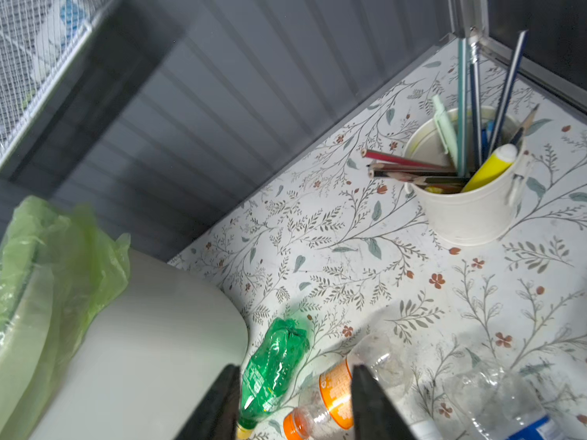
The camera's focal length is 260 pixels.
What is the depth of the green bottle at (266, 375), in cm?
36.0
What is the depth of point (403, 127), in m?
0.425
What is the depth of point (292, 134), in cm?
54.2
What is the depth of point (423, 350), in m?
0.295
